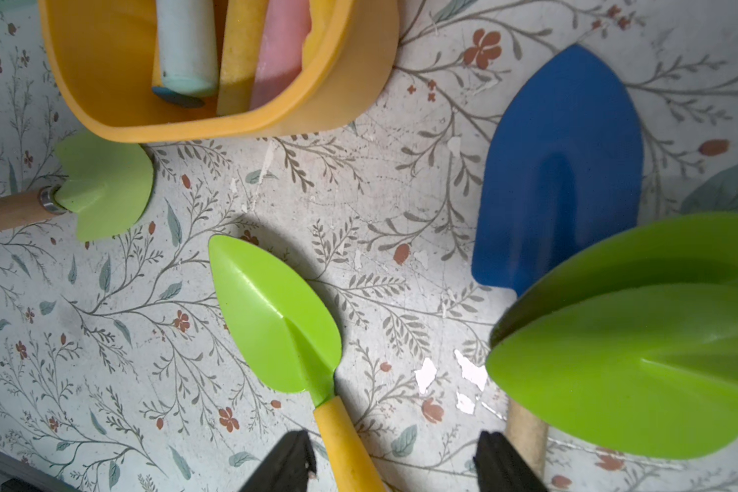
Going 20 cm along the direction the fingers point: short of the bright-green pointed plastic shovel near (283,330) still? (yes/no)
No.
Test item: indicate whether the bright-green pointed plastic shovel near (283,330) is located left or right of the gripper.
Going by the photo, left.
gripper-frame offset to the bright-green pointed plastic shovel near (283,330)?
Move 7.1 cm left, 4.1 cm down and 10.3 cm forward.
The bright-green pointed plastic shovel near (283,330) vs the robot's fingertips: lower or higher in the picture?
In the picture, the bright-green pointed plastic shovel near (283,330) appears higher than the robot's fingertips.
